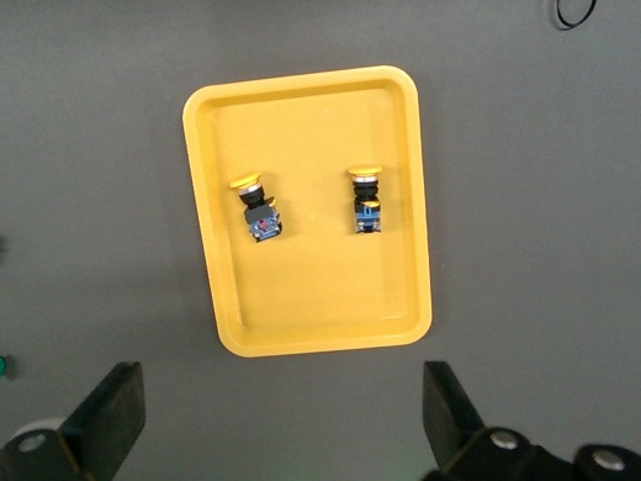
Question: Give a pixel on the yellow tray, and its distance along the optical axis in mm.
Answer: (303, 123), 565 millimeters

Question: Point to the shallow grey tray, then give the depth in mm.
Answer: Not found.

